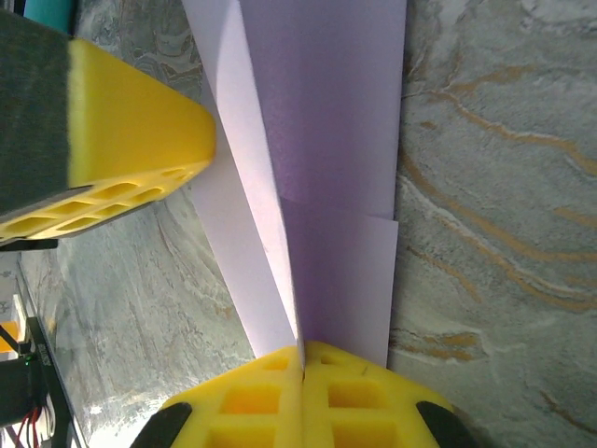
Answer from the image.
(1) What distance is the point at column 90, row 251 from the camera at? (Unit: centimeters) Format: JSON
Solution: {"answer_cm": 27.2}
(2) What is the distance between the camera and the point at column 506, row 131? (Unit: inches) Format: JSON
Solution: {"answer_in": 2.6}
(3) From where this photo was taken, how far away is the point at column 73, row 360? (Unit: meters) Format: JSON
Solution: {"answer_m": 0.303}
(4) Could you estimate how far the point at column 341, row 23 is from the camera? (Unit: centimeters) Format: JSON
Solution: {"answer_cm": 9.1}
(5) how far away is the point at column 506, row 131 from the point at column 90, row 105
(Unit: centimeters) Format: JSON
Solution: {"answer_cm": 9.0}
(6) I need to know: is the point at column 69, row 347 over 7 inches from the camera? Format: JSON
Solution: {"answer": true}
